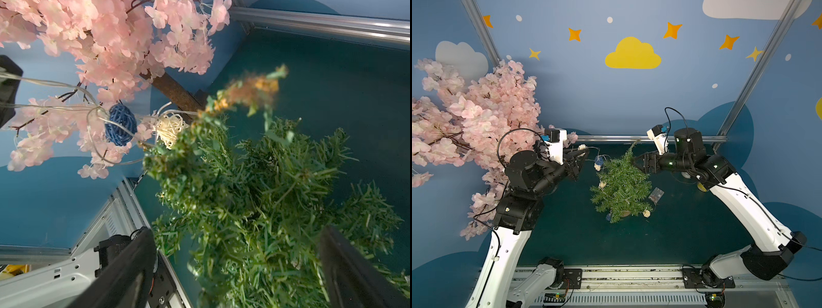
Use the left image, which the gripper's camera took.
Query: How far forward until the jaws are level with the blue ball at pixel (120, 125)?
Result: 11.5 in
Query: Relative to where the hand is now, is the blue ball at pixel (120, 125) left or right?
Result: Left
